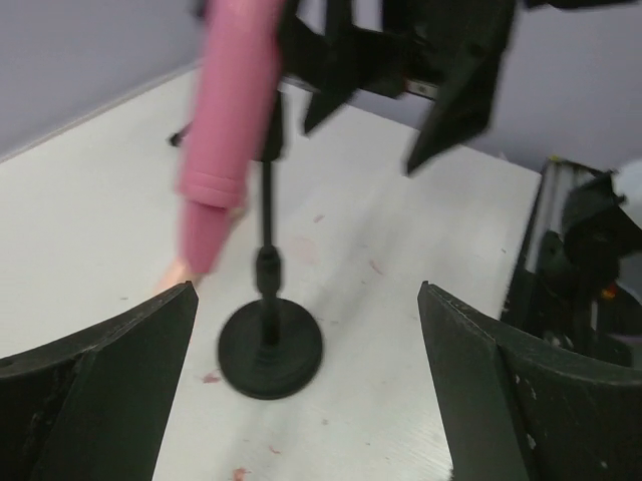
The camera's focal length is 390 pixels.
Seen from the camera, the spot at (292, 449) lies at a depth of 14 inches.
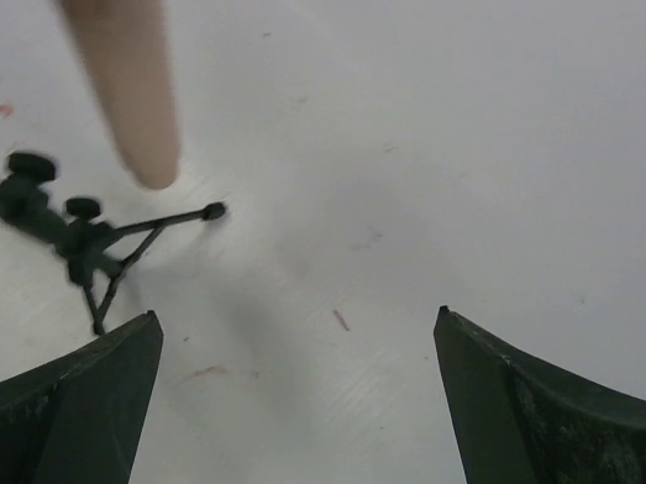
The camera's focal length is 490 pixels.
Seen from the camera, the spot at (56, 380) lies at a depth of 4 inches.
